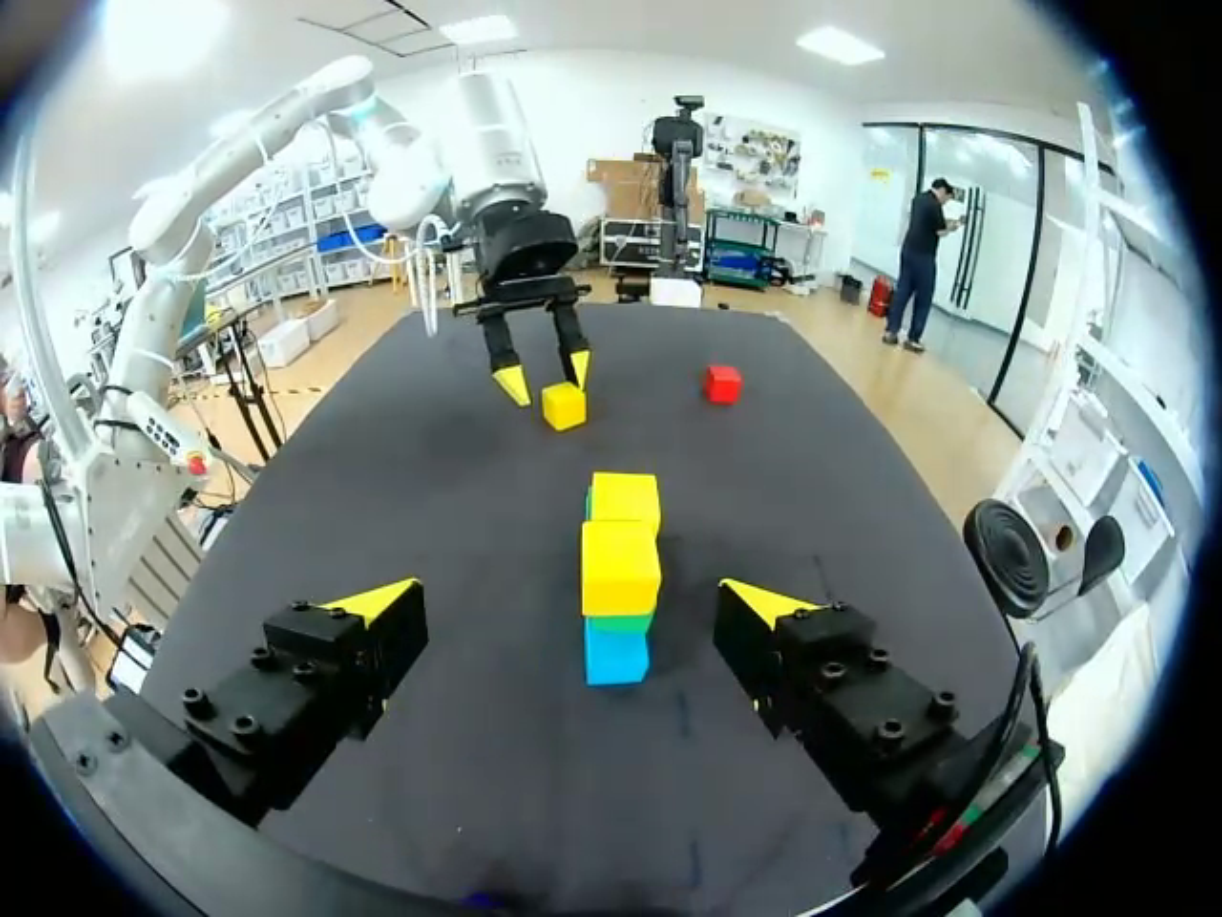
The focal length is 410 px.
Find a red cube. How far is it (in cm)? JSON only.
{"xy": [722, 383], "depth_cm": 40.3}
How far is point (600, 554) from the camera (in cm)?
15.5
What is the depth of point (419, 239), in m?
0.355
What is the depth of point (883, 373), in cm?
224.6
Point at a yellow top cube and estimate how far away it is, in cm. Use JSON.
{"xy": [621, 497], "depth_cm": 18.1}
